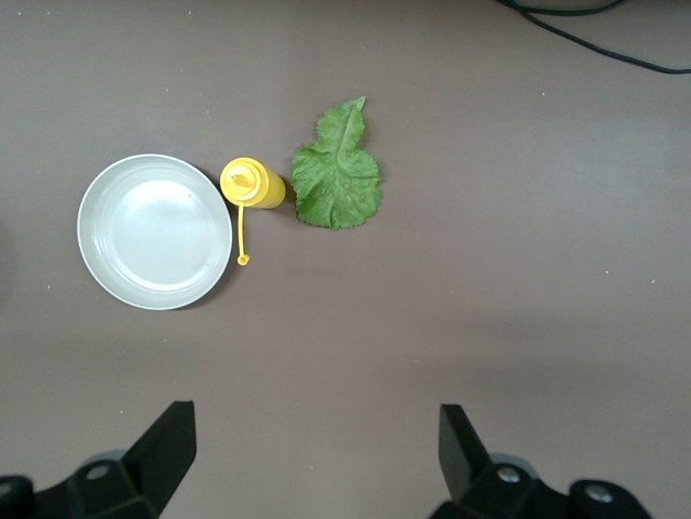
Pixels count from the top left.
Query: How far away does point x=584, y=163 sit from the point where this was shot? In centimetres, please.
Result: Close to 55 centimetres.
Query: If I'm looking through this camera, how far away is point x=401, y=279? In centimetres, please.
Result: It's roughly 56 centimetres from the lens.
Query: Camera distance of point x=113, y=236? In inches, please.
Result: Roughly 22 inches.
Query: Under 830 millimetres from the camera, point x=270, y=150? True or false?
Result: True.
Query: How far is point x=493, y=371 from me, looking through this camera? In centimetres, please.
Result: The camera is 57 centimetres from point x=493, y=371.
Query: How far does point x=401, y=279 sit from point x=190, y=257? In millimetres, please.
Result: Just about 282 millimetres.
